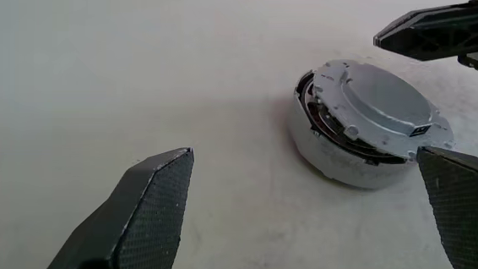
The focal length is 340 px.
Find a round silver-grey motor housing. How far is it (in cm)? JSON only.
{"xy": [361, 122], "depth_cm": 18.6}
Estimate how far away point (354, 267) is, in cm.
15.6
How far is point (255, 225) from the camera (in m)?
0.160
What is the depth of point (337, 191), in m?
0.185
